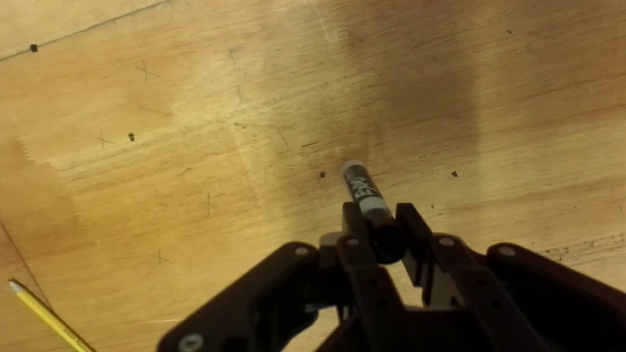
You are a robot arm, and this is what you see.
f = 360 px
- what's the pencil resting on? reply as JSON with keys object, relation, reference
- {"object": "pencil", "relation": "on", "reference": "wooden surface"}
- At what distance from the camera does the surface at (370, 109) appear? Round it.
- 24 cm
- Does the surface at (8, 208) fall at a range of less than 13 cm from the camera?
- no
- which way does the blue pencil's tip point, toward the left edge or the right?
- The pencil is yellow, not blue, and its tip points toward the left edge.
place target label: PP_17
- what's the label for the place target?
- PP_17
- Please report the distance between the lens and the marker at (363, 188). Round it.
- 20 cm
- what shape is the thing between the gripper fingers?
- a long, thin cylinder
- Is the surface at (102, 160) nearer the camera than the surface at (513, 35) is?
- no
